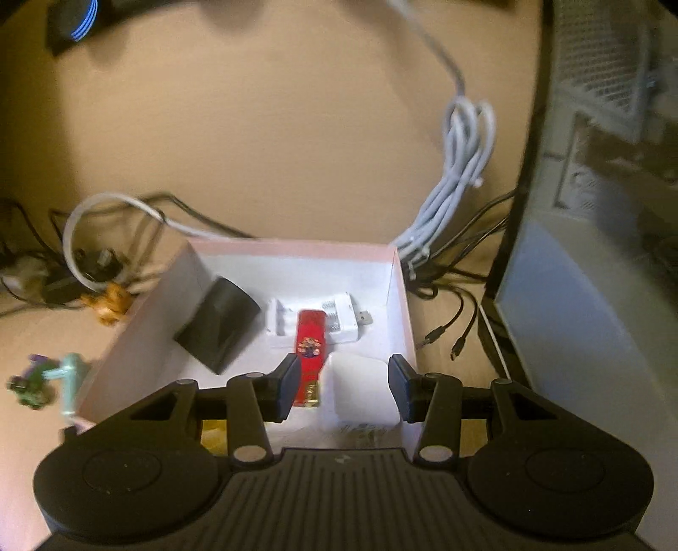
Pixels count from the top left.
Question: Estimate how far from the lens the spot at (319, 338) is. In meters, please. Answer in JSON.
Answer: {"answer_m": 0.244}

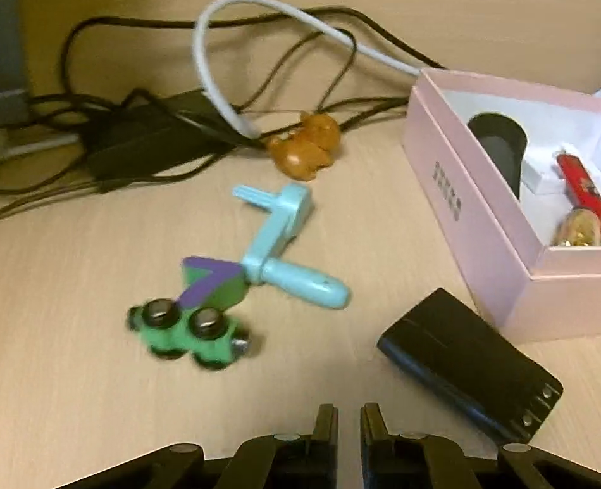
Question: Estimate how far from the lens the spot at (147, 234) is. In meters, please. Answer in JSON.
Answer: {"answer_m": 0.281}

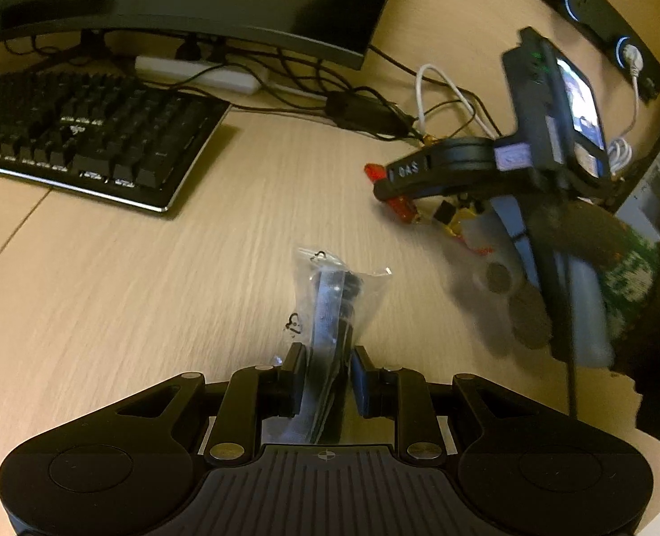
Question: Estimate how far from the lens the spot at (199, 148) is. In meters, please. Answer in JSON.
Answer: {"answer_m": 0.226}

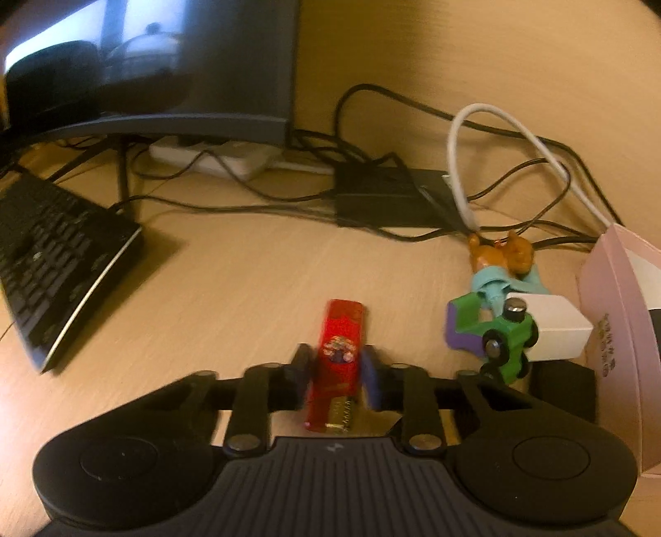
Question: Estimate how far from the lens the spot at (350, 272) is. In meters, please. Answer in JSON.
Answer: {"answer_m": 0.220}

